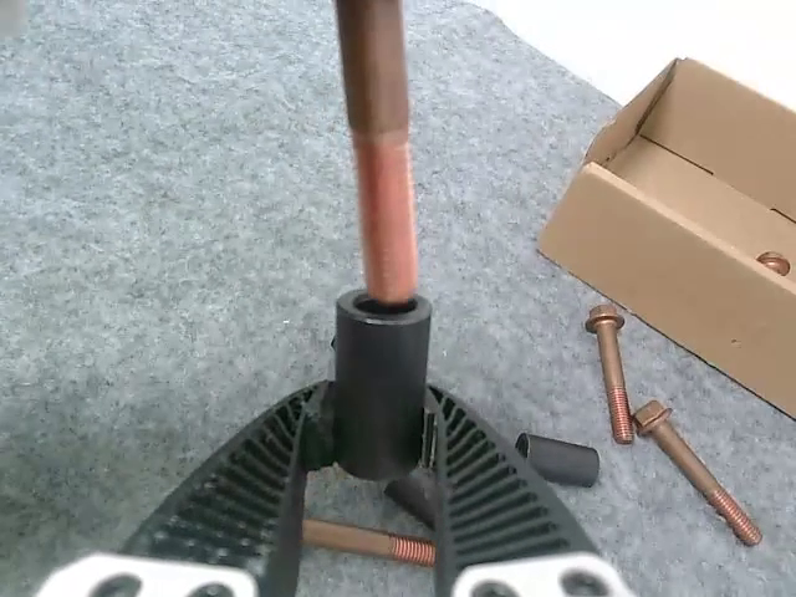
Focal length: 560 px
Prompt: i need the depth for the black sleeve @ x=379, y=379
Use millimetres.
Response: Roughly 115 mm

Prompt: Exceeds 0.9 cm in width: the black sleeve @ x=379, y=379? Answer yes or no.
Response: Yes

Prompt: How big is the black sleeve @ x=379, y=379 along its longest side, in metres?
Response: Roughly 0.039 m

